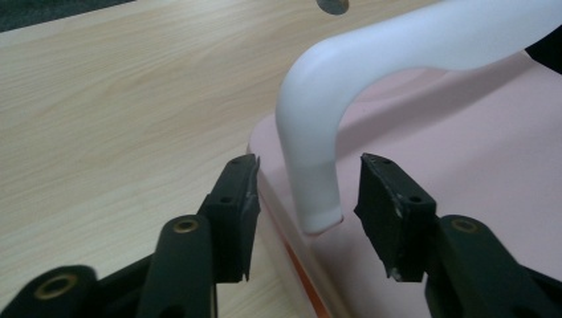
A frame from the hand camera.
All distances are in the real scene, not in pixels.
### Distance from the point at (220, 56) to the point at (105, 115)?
Around 148 millimetres, point to point.

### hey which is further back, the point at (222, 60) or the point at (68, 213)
That's the point at (222, 60).

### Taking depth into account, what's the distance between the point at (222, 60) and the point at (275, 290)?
269 millimetres or so.

